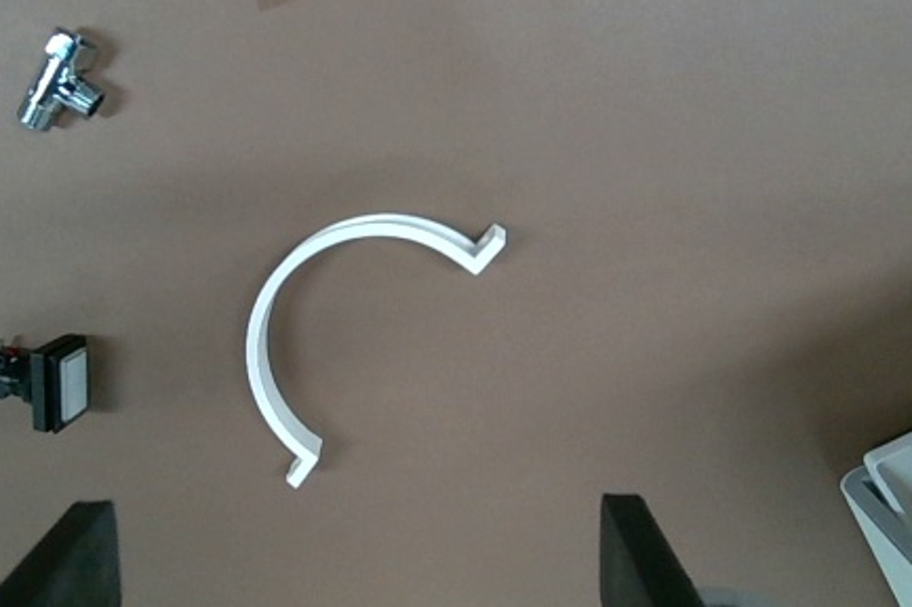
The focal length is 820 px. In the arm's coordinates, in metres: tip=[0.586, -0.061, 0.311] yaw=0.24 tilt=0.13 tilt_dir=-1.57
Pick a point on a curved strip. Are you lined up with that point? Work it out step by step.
Curved strip: pixel (378, 226)
Where the gripper would land: (413, 198)
Offset right in the image ≈ -0.021 m
Offset up in the image ≈ -0.012 m
Image right, in the arm's axes = (cos(yaw), sin(yaw)) = (cos(0.24), sin(0.24)) = (0.971, 0.238)
Image up, in the arm's axes = (-sin(yaw), cos(yaw)) = (-0.238, 0.971)
Move = offset right * image right + offset up * image up = -0.021 * (0.971, 0.238) + (-0.012) * (-0.238, 0.971) = (-0.018, -0.017) m
New position = tip + move = (0.586, -0.061) + (-0.018, -0.017) = (0.568, -0.078) m
Distance to move = sqrt((-0.018)^2 + (-0.017)^2) = 0.025 m
Lined up (within 0.02 m)? 0.025 >= 0.02, so no
